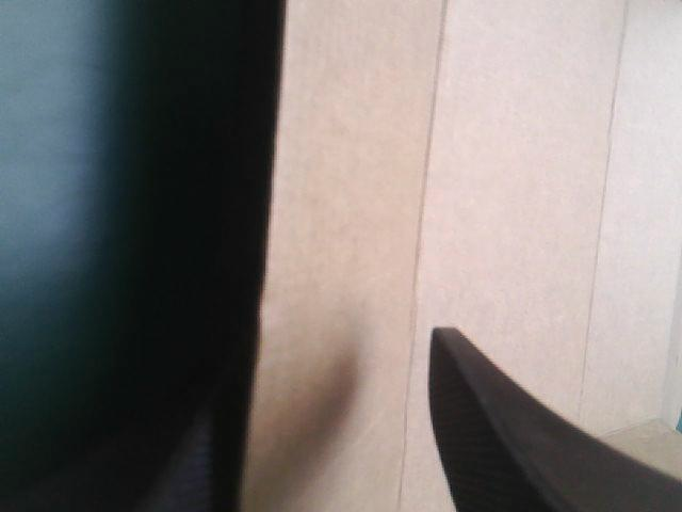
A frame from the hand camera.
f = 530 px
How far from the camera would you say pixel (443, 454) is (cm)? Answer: It's roughly 10.7 cm from the lens.
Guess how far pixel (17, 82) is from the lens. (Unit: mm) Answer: It's about 88 mm away.
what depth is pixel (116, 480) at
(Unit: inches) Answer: The camera is 2.6 in from pixel (116, 480).
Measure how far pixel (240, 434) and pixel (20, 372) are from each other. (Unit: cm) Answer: About 3.9 cm apart.
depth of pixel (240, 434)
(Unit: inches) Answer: I'd estimate 3.9 in.
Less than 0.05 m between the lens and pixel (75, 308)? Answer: nope
